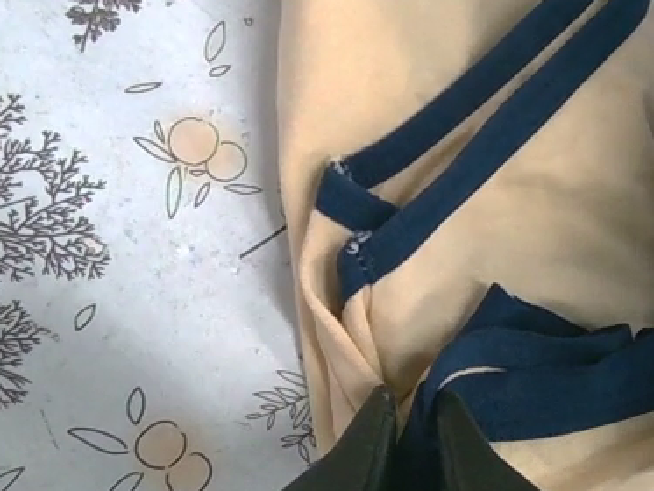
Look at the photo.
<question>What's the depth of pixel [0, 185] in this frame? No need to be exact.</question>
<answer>6 inches.</answer>
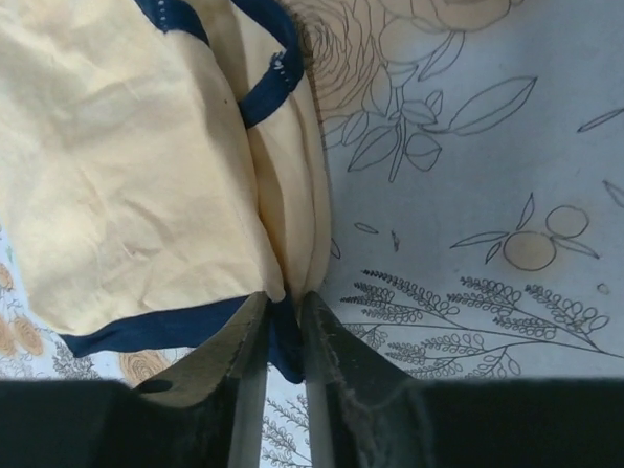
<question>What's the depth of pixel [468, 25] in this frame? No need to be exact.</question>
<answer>4 inches.</answer>
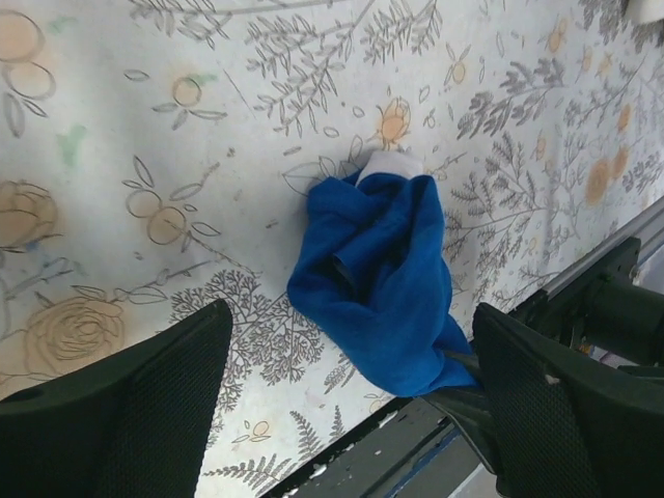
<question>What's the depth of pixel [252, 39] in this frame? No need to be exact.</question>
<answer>6 inches.</answer>
